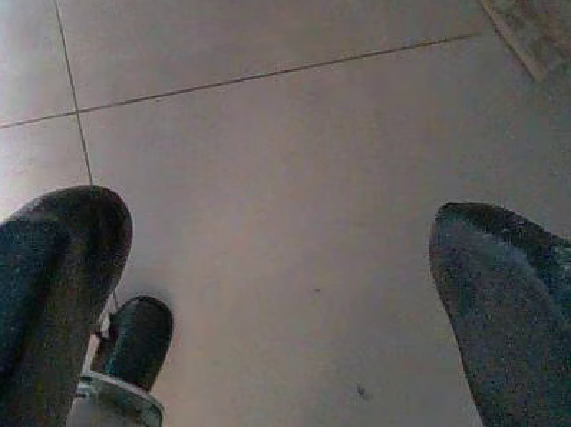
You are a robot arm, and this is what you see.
The surface at x=108, y=63 — depth in centimetres? Roughly is fine.
Around 61 centimeters.
Let me know the depth of the surface at x=567, y=165. Measure in centimetres. Roughly is fine.
The camera is 73 centimeters from the surface at x=567, y=165.
Tell me how far into the scene the surface at x=68, y=68 sits, measured from the camera. Measure in centimetres. Roughly is fine.
Maybe 61 centimeters.
Estimate the distance that separates the surface at x=108, y=63 and the surface at x=567, y=165. Measure in centimetres. Roughly is fine.
They're about 56 centimeters apart.
What distance separates the surface at x=121, y=338 from the camera in centimetres? Roughly is fine.
Roughly 59 centimeters.
Verify: the surface at x=534, y=374 has smaller depth from the camera than the surface at x=214, y=268. True or false?
True
From this vantage point, how far off is the surface at x=465, y=324 in centimetres? Roughly is fine.
Roughly 9 centimeters from the viewpoint.
